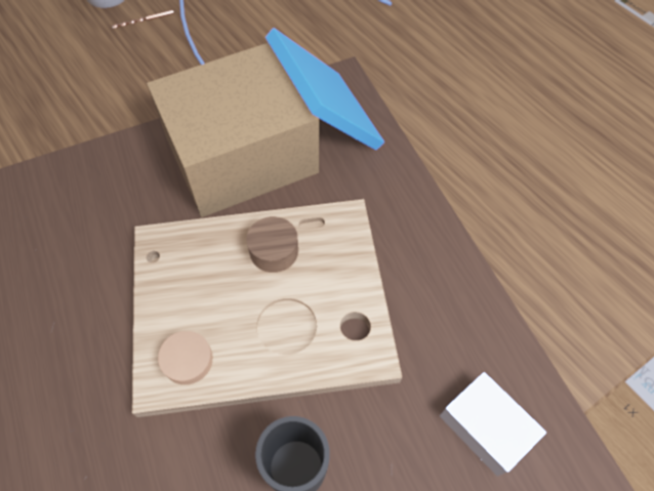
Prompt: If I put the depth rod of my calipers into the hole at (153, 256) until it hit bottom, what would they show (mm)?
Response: ~10mm

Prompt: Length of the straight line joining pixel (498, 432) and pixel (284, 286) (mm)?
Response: ~153mm

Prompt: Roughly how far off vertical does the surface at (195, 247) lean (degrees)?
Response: ~90°

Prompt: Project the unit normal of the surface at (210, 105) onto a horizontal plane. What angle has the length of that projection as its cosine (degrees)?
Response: ~90°

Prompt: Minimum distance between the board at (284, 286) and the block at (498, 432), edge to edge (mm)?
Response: ~30mm

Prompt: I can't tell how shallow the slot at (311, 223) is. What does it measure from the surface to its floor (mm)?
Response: ~5mm

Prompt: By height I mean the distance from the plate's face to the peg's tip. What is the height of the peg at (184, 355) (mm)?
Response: ~9mm

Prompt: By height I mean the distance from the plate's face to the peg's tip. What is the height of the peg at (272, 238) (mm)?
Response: ~17mm

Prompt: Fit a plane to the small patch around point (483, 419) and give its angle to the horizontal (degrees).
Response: ~0°

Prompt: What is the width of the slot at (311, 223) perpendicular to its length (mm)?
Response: ~8mm

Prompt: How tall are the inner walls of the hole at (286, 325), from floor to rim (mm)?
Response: ~4mm

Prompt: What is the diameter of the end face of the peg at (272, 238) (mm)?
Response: ~33mm

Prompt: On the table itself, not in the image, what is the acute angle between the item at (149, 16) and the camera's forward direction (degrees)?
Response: ~68°

